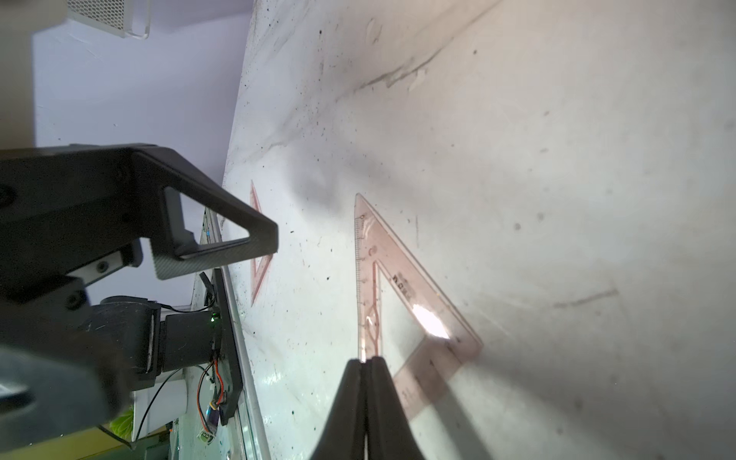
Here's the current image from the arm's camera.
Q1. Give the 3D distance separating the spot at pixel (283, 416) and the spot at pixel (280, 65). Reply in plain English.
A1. My estimate is 28.8 cm.

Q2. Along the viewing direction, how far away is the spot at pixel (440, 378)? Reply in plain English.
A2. It's 9.3 cm away.

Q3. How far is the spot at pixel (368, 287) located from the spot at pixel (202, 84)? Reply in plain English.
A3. I'd say 52.3 cm.

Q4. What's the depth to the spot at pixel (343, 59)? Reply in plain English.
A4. The camera is 16.2 cm from the spot at pixel (343, 59).

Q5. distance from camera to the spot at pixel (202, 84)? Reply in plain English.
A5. I'd say 46.7 cm.

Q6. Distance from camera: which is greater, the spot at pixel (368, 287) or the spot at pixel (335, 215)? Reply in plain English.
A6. That would be the spot at pixel (335, 215).

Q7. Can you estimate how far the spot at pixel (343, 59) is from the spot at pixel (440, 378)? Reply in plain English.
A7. About 16.8 cm apart.

